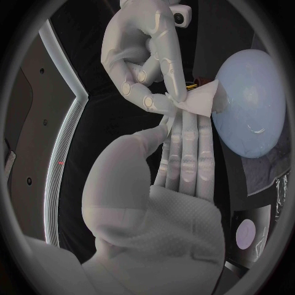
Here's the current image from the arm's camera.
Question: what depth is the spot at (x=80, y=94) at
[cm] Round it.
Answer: 93 cm.

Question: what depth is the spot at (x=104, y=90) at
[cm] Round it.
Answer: 107 cm.

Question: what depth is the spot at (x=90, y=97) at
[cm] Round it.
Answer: 112 cm.

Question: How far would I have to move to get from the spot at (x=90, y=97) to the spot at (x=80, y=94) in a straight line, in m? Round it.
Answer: 0.20 m.

